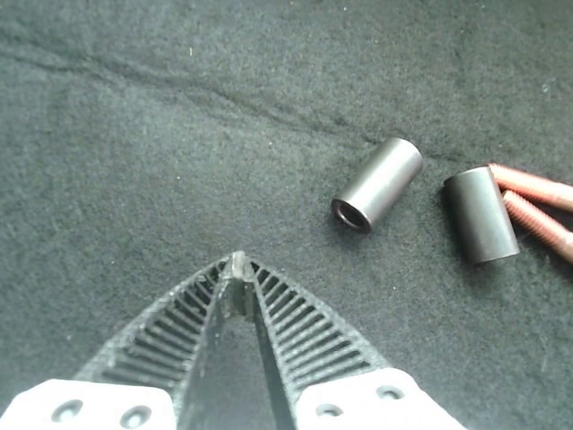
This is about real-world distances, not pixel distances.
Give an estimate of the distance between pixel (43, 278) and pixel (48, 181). about 34 mm
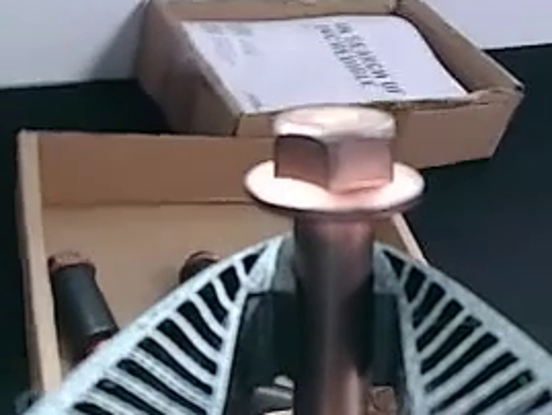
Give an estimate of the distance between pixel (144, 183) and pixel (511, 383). about 341 mm
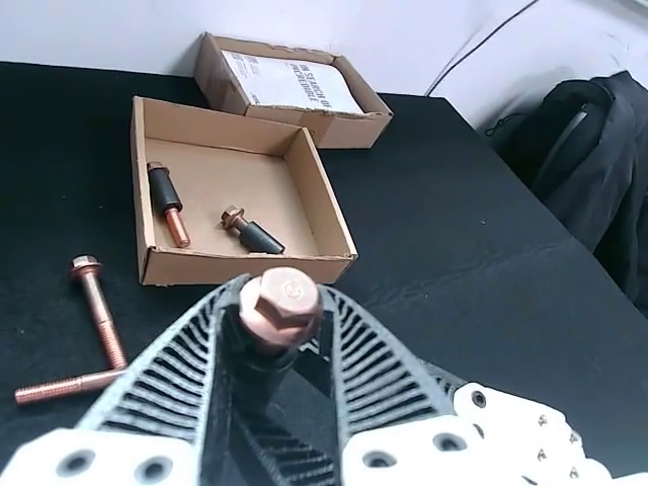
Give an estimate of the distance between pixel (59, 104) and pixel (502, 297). about 461 mm
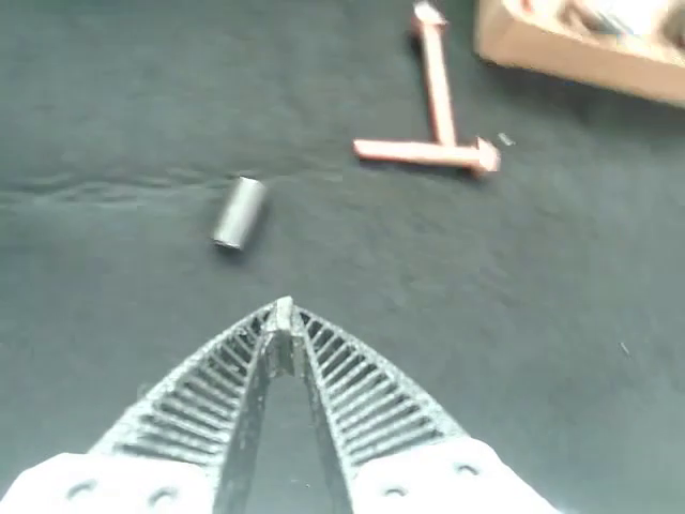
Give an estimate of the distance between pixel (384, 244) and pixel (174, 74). about 142 mm
